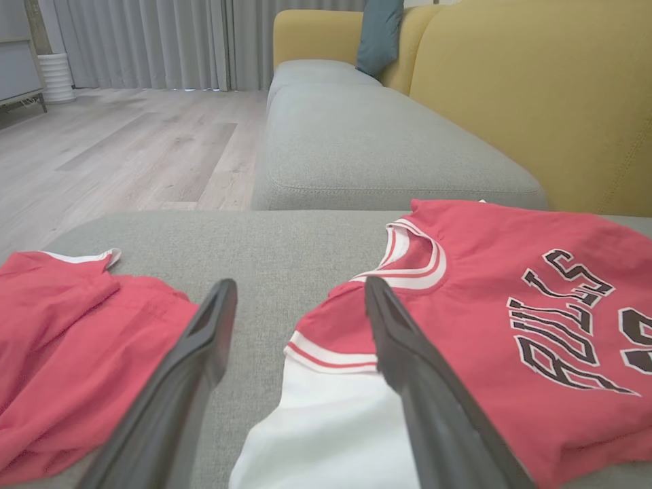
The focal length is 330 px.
Input: Checking: how far is the sleeve seen at 326,422 from pixel 73,384?
Output: approx. 0.142 meters
Input: What's the distance between pixel 504,148 and pixel 523,58?
Output: approx. 0.200 meters
Input: Which is at a greater distance from the camera, pixel 263,457 or pixel 523,58?
Output: pixel 523,58
